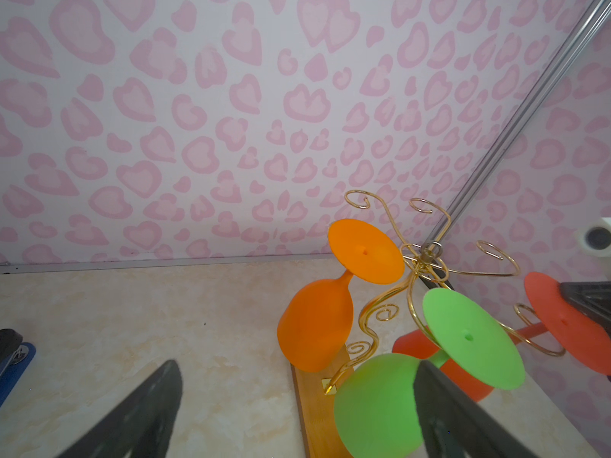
Could you figure out which of the point at (x=391, y=391) and the point at (x=99, y=364) is farther away?
point at (x=99, y=364)
Tell me the distance from the camera to the point at (x=51, y=439). (in cm) Just the number.
32.1
Quick one: depth of the point at (x=540, y=137)? (in cm) Just the number.
69.8
The point at (x=540, y=137) to the point at (x=391, y=391), how far? (in cm) Just the number.
79.6
Now determine: the point at (x=507, y=148) or the point at (x=147, y=155), which is farther from the camera?
point at (x=507, y=148)
Distance of the point at (x=503, y=162) from camera < 100 centimeters?
yes
